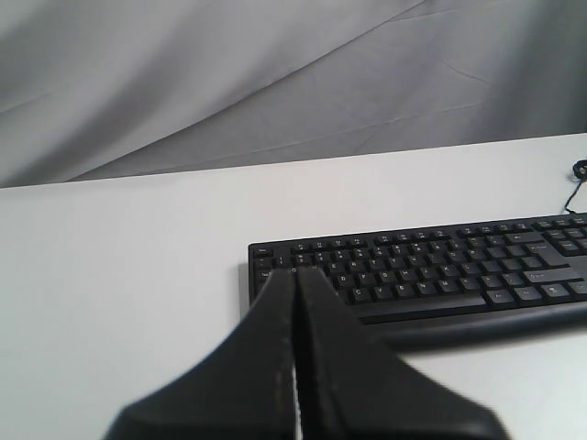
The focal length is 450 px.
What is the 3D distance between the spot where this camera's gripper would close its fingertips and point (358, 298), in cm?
25.1

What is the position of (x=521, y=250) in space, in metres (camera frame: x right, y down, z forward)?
(0.202, 0.045, 0.401)

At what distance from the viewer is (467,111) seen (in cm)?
98.1

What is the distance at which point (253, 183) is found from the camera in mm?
599

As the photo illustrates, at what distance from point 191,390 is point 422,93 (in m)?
0.959

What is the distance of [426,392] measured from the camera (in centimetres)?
6.5

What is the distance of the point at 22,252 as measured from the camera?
496 mm

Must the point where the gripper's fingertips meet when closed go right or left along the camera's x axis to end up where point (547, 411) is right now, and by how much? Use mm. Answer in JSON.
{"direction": "right", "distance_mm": 169}

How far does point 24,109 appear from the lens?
2.314ft

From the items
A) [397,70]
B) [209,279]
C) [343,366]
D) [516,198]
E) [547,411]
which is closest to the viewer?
[343,366]

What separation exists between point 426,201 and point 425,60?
0.471 m

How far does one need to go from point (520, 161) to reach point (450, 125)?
0.398 m

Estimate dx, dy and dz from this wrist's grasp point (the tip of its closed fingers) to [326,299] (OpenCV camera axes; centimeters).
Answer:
(0.6, -1.0, -2.0)

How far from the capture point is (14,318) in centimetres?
40.7

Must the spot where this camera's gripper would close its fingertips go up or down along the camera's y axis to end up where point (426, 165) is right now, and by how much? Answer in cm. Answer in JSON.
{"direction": "up", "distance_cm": 7.8}

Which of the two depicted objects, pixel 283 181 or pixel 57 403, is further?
pixel 283 181

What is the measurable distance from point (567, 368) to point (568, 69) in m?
0.810

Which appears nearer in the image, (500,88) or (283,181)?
(283,181)

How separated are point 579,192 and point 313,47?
0.489m

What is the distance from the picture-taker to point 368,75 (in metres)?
0.892

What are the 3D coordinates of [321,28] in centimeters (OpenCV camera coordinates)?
(5.3, -30.4, 80.7)

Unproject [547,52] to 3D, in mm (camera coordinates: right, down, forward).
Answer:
(517, -298, 924)

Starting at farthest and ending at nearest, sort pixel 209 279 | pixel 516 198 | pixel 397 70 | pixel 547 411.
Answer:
pixel 397 70, pixel 516 198, pixel 209 279, pixel 547 411

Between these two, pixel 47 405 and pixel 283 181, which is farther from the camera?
pixel 283 181

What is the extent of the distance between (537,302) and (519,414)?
0.093 metres

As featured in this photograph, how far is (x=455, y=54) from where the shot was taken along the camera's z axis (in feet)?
2.985

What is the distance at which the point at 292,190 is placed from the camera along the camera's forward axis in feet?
1.905
